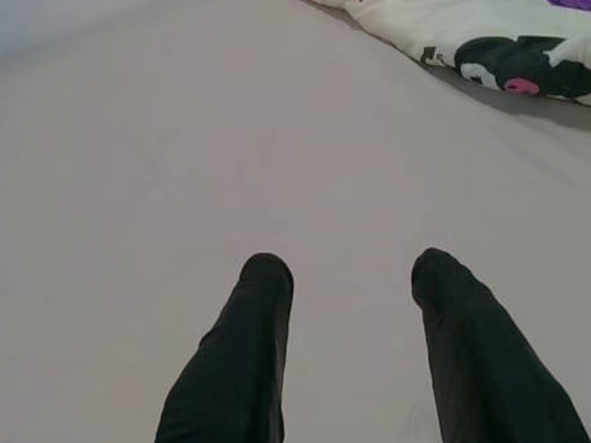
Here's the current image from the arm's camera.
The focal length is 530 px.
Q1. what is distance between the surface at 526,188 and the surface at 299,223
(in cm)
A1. 24.0 centimetres

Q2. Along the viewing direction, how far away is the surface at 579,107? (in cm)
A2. 61.4 centimetres

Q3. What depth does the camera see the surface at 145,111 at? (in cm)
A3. 67.8 centimetres

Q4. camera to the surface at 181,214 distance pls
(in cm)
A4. 56.2 centimetres

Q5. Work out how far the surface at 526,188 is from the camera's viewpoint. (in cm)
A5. 55.0 centimetres

